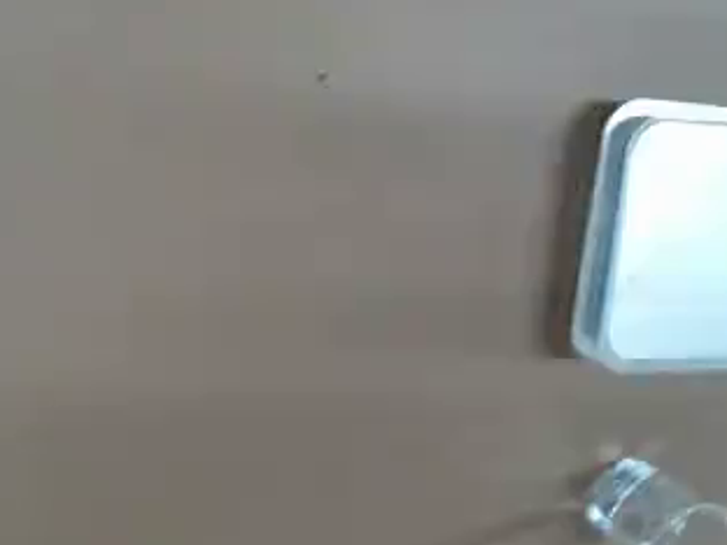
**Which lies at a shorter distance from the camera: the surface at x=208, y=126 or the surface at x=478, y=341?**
the surface at x=208, y=126

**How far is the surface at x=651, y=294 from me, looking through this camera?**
approx. 51.1cm

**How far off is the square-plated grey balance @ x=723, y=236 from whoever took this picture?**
approx. 51.6cm

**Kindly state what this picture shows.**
The picture shows a slightly blurry view of a grey-brown surface with a pale, rounded-corner object and a clear, transparent object at its right side.

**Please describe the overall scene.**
The view shows a mostly empty, plain grey-brown surface. A pale, shiny object with rounded corners is partly visible at the right edge, and a transparent object lies below it near the lower right corner. A small dark speck can be seen on the surface towards the top.

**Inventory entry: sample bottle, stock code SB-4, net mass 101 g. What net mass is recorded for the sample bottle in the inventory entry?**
101 g

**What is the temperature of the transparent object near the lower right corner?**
The temperature of that object cannot be determined from a photograph.

